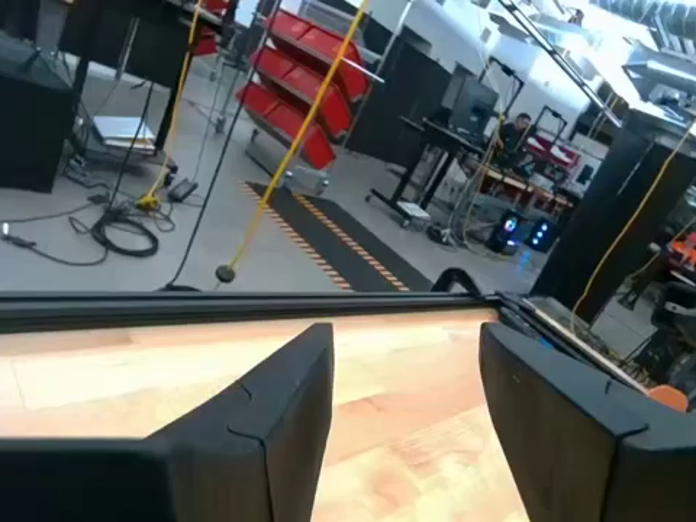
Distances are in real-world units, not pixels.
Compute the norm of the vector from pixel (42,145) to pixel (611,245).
3823 millimetres

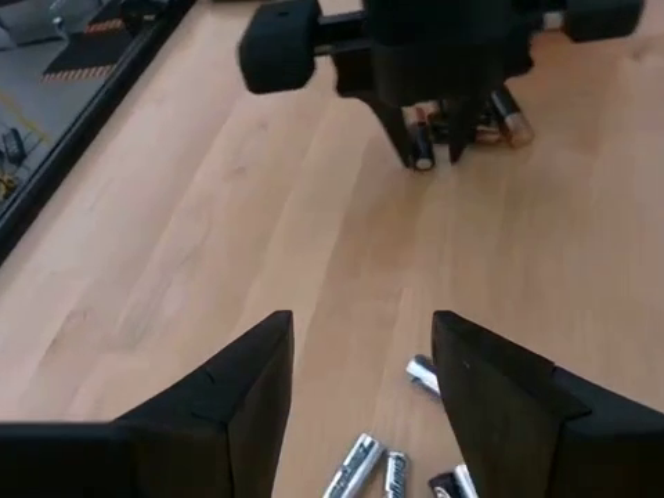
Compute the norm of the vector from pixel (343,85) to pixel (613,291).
166 millimetres

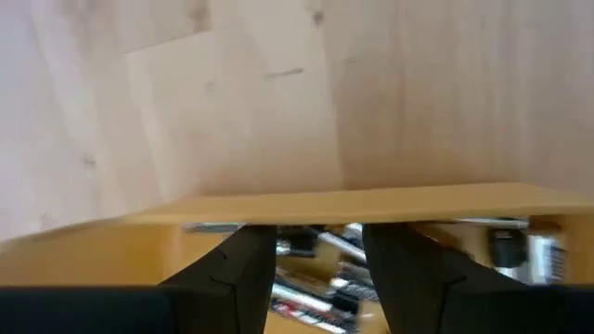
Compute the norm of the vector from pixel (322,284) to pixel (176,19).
134 millimetres

